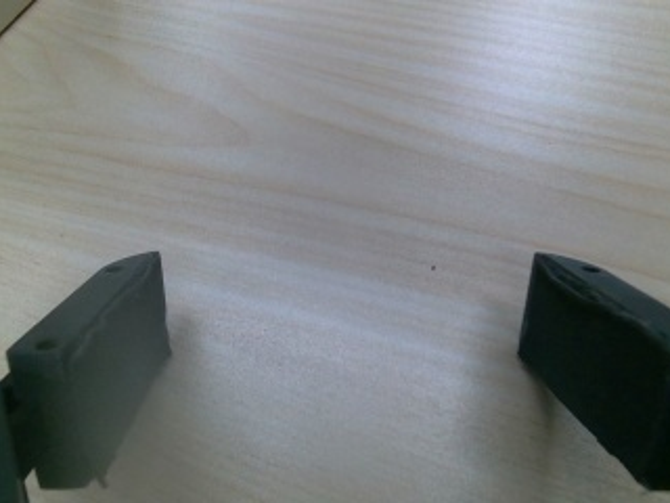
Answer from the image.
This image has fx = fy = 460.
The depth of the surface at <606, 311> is 7.9 cm.
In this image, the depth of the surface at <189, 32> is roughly 19.5 cm.
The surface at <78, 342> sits 6.3 cm from the camera.
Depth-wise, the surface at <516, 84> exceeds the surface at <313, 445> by 6.4 cm.
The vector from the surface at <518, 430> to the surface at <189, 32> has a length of 19.6 cm.
